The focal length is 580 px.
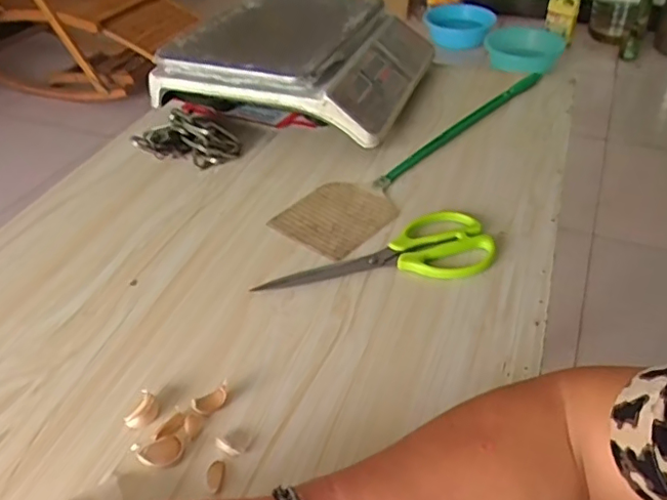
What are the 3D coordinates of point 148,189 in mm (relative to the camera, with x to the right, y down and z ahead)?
(-222, -73, 722)

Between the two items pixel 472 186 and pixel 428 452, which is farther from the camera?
pixel 472 186

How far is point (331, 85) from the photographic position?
74.0cm

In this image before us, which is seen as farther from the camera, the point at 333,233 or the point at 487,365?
the point at 333,233

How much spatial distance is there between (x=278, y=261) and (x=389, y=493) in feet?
0.995

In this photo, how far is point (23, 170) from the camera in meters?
2.293

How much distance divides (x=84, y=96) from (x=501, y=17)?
5.348 ft

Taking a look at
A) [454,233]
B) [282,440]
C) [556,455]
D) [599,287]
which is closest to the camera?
[556,455]

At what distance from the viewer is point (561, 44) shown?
2.385m

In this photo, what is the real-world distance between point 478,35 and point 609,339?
1.364 meters

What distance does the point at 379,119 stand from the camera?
29.51 inches

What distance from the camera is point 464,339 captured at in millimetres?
519

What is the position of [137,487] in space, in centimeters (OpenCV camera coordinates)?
(-13.9, 16.9, 42.7)

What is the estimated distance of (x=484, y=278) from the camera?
571mm

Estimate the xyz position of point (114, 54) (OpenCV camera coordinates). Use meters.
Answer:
(-0.898, -0.804, 2.479)

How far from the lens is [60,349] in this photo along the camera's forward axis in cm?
53.0

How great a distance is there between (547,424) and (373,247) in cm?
28.7

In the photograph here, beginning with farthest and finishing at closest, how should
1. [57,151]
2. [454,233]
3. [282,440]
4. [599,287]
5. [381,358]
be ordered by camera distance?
[57,151] → [599,287] → [454,233] → [381,358] → [282,440]

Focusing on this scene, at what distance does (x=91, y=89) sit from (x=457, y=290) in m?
2.137

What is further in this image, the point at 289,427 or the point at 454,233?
the point at 454,233

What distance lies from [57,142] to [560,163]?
207.0 cm

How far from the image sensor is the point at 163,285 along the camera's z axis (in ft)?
1.930

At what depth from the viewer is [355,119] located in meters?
0.721
